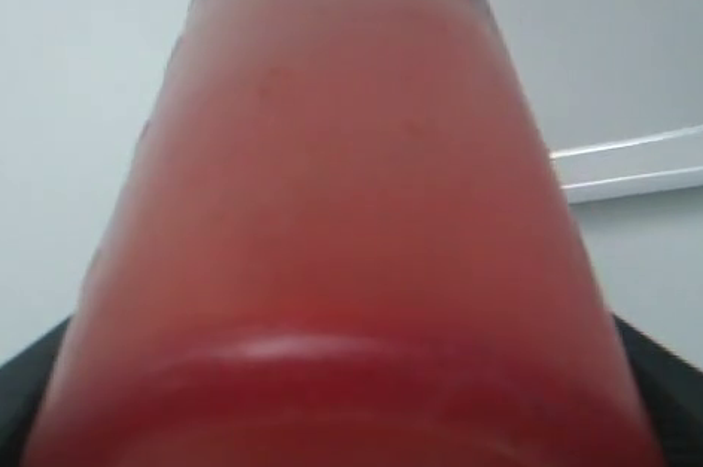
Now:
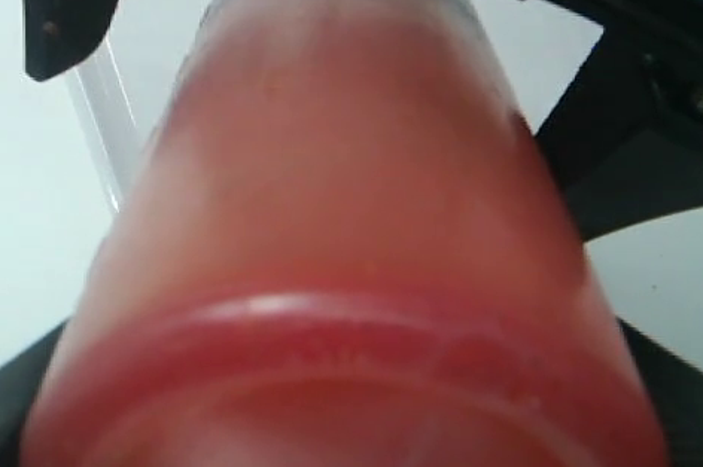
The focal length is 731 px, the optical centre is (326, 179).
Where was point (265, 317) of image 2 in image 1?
moved
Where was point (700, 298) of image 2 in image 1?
out of view
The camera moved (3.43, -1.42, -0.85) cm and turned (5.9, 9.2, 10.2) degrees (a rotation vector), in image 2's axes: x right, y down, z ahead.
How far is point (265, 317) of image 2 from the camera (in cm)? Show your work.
In image 1: it moved, so can't triangulate
Depth: about 5.7 cm
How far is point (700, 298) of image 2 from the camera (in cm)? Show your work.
In image 1: out of view, so can't triangulate
Depth: about 25.9 cm
